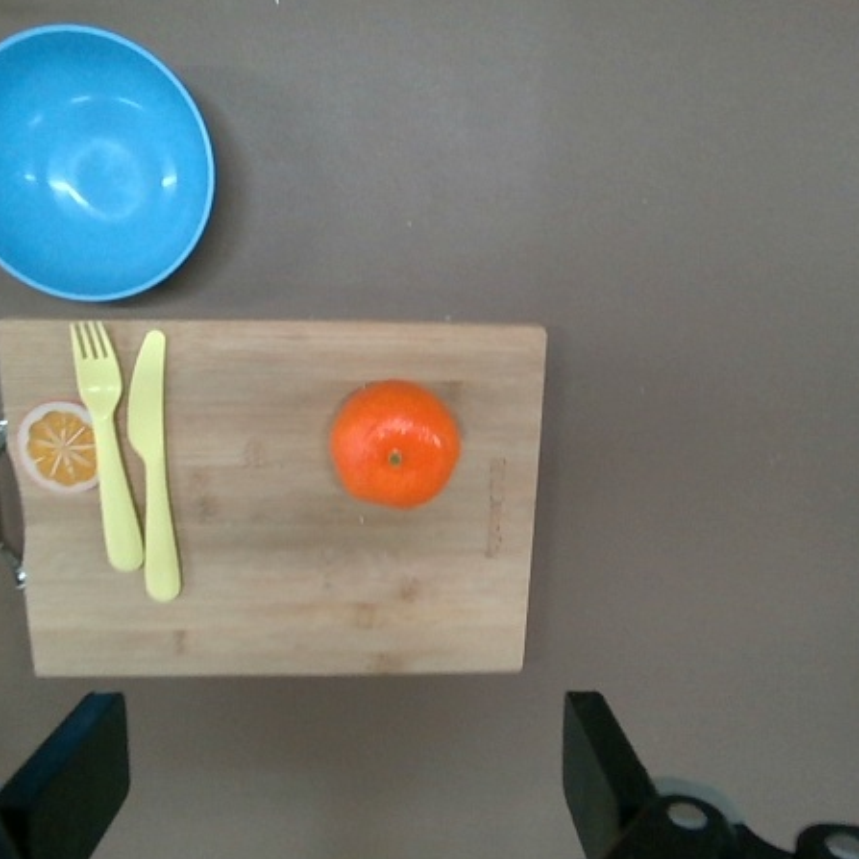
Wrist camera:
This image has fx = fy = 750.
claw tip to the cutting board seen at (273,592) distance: 33.5 cm.
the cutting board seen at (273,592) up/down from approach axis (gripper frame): 7.5 cm down.
